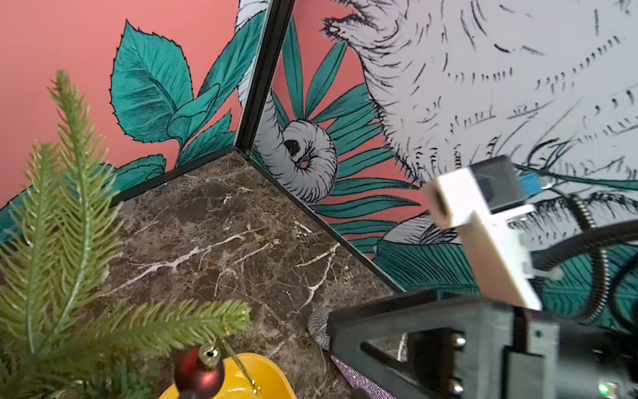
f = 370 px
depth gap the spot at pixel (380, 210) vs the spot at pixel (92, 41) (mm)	286
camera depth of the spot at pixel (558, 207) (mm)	561
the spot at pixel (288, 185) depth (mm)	849
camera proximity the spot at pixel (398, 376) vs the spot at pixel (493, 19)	spot at pixel (398, 376)
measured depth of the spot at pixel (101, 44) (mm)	461
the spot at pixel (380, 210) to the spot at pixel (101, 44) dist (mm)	536
